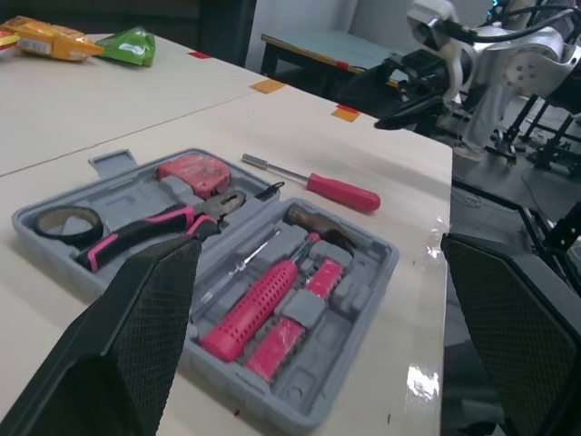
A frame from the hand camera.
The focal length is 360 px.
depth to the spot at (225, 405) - 192 mm.
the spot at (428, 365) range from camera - 254 mm.
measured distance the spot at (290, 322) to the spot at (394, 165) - 398 mm.
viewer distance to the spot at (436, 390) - 238 mm.
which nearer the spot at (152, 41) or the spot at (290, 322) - The spot at (290, 322).
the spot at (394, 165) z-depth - 561 mm.
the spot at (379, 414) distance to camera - 213 mm.
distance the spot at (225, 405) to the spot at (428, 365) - 147 mm.
